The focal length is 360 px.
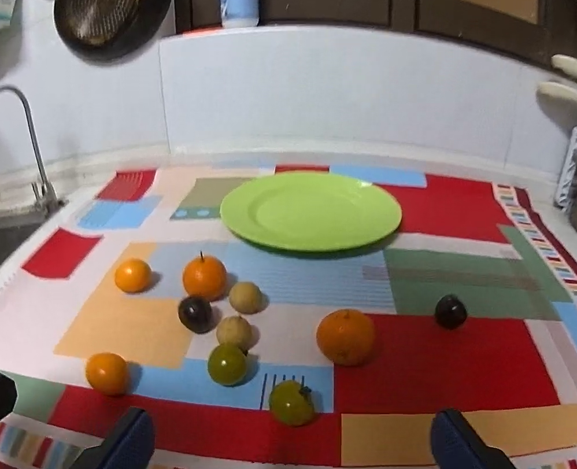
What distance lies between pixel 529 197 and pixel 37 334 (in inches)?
29.50

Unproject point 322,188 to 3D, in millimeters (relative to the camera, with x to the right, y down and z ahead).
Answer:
(48, -66, 501)

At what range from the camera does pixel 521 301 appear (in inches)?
11.95

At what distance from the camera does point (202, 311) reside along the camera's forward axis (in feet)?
0.868

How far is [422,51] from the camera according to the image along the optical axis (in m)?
0.474

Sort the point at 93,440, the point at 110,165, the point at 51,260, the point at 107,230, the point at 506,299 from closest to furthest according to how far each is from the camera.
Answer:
the point at 93,440, the point at 506,299, the point at 51,260, the point at 107,230, the point at 110,165

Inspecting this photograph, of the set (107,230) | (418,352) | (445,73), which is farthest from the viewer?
(445,73)

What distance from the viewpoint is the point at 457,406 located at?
0.670ft

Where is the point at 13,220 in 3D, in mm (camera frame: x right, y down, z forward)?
(-541, -59, 552)

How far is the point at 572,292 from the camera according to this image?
1.036ft

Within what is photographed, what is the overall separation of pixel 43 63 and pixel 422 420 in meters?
0.776

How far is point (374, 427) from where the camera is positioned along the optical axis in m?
0.194

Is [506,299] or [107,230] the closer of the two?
[506,299]

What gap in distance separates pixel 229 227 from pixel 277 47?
307mm

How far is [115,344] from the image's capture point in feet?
0.844

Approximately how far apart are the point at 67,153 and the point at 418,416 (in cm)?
71.6

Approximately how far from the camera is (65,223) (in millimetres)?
434

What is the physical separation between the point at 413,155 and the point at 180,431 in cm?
52.0

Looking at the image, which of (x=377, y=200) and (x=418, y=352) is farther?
(x=377, y=200)

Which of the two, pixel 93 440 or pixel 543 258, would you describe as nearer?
pixel 93 440

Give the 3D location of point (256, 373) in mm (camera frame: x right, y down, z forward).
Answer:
(-23, 97, 236)

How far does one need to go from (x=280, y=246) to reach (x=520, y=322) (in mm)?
247

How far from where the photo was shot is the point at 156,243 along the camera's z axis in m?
0.399
